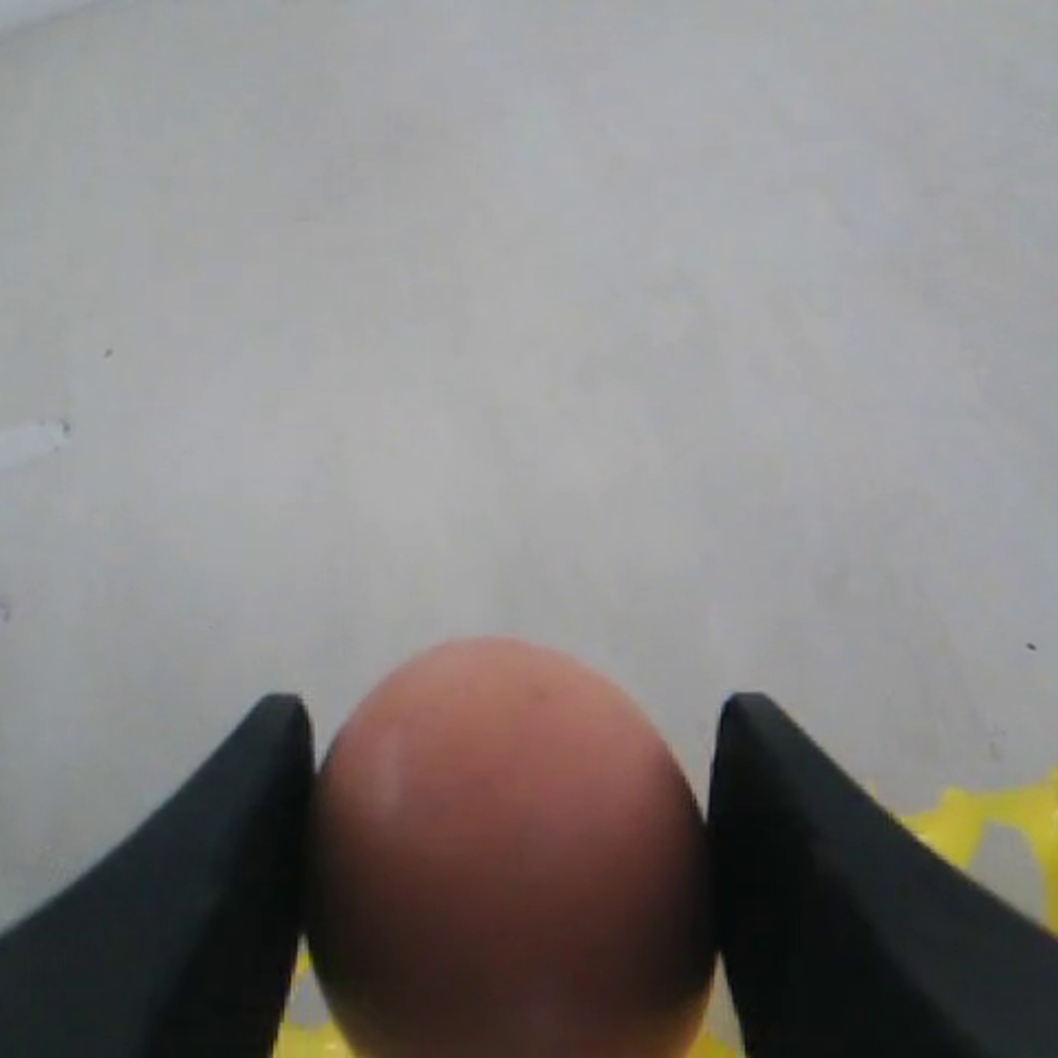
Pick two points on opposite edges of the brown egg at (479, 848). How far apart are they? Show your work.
True size ~ 3.7 cm
Edge pixels: (311, 848), (704, 848)
Size in the image = 704 - 311 = 393 px
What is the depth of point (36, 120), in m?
0.55
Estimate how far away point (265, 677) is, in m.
0.27
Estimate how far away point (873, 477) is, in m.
0.27
